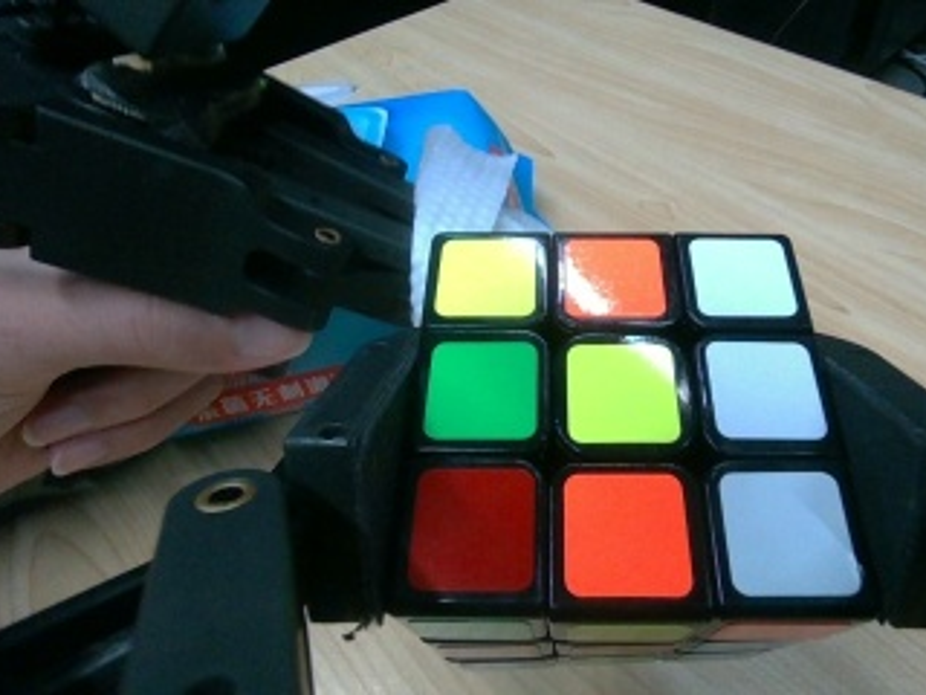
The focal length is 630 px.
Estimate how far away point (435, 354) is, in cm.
8.4
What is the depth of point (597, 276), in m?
0.09
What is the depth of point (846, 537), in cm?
6.8
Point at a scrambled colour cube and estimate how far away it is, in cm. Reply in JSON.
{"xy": [614, 421], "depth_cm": 7.4}
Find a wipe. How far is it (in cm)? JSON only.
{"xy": [461, 183], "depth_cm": 14.6}
